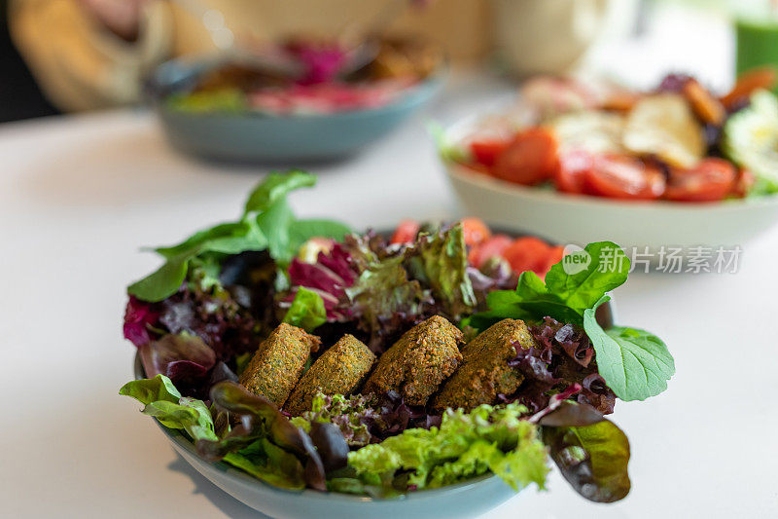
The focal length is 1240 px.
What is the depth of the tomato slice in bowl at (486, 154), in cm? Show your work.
Edges: (469, 146), (507, 146)
Physical span ~ 1.9 cm
Span in pixels = 507 - 469 = 38 px
Distance = focal length * physical span / span in pixels = 1240 * 1.9 / 38 = 62.0 cm
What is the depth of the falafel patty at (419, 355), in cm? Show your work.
Edges: (446, 319), (378, 394)
Physical span ~ 3.3 cm
Span in pixels = sqrt((446 - 378)**2 + (394 - 319)**2) = 101 px
Distance = focal length * physical span / span in pixels = 1240 * 3.3 / 101 = 40.5 cm
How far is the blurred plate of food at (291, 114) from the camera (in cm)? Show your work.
Edges: (155, 110), (441, 84)
Physical span ~ 16.8 cm
Span in pixels = sqrt((441 - 155)**2 + (110 - 84)**2) = 287 px
Distance = focal length * physical span / span in pixels = 1240 * 16.8 / 287 = 72.6 cm
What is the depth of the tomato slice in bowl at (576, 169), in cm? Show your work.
Edges: (576, 150), (569, 193)
Physical span ~ 2.1 cm
Span in pixels = sqrt((576 - 569)**2 + (193 - 150)**2) = 44 px
Distance = focal length * physical span / span in pixels = 1240 * 2.1 / 44 = 59.2 cm
